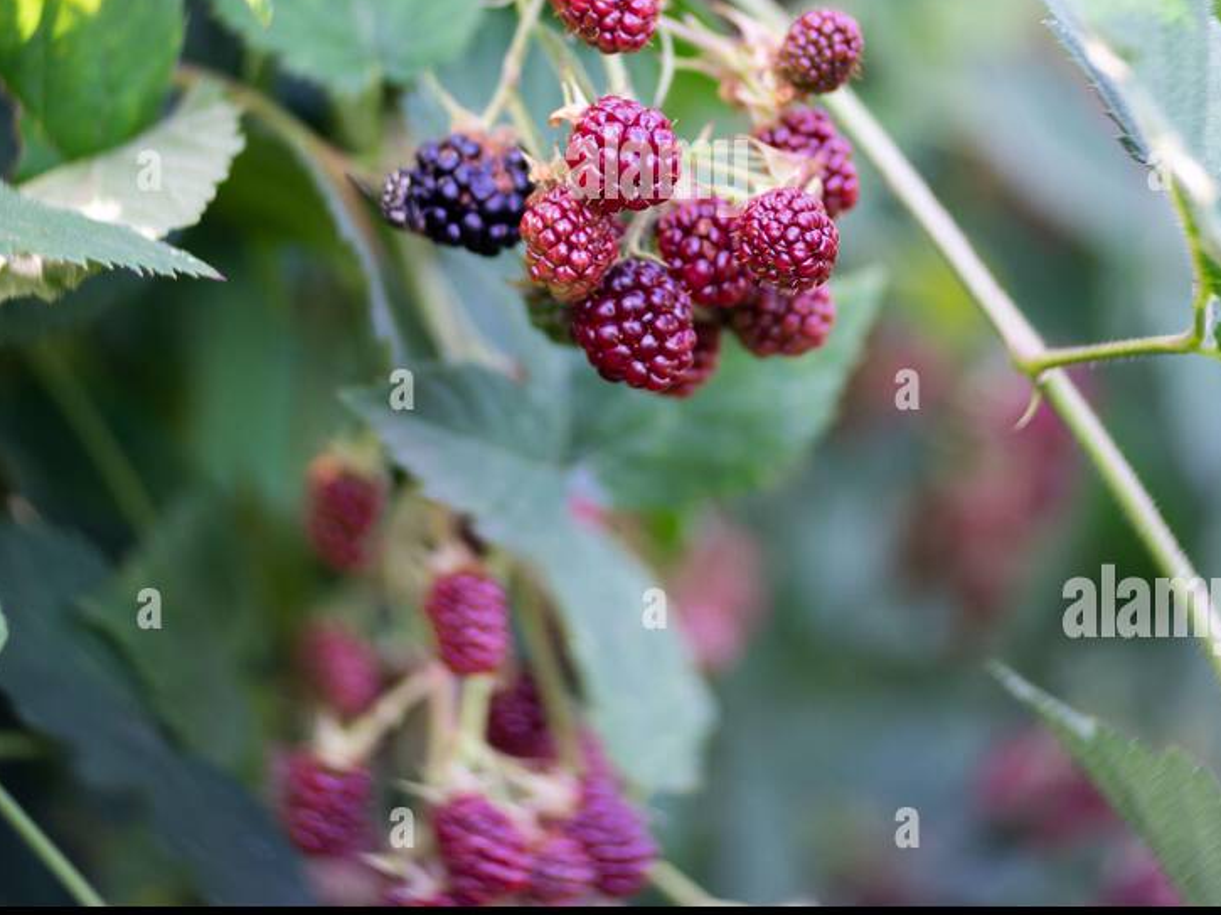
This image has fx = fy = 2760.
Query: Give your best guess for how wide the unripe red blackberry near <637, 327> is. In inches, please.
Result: about 0.6 inches
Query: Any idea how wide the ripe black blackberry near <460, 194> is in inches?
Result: about 0.6 inches
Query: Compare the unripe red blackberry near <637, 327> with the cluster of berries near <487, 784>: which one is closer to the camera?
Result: the unripe red blackberry
